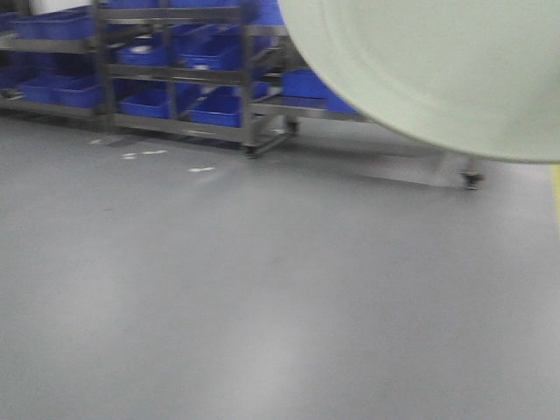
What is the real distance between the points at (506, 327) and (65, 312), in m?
1.50
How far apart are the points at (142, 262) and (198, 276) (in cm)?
29.2
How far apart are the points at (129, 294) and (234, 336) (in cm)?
48.4
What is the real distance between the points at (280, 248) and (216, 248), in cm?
28.9
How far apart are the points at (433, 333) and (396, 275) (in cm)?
33.9
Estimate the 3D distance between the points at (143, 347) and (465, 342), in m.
1.01
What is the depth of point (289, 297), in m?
1.59
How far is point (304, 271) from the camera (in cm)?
173.4
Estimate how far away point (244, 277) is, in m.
1.73
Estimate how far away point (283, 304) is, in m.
1.56
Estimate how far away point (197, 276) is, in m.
1.70
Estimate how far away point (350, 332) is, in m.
1.43
